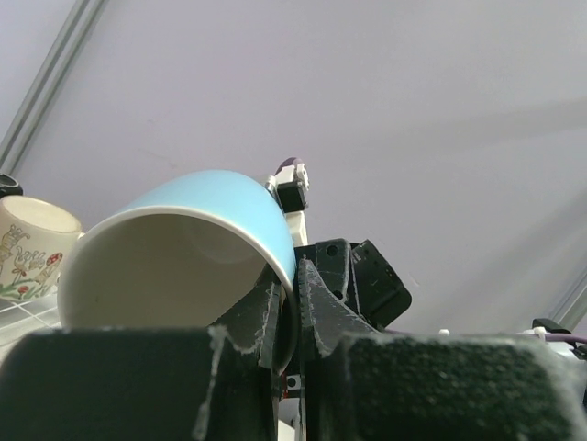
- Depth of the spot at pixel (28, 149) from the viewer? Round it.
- approx. 68cm
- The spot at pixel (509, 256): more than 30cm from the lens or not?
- yep
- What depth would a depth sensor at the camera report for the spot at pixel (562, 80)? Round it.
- approx. 58cm
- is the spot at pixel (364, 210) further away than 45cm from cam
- yep
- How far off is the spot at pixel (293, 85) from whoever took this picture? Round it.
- approx. 62cm
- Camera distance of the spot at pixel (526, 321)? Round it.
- approx. 63cm
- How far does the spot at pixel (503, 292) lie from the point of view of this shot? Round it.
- approx. 63cm
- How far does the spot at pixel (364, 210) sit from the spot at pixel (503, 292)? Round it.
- approx. 29cm
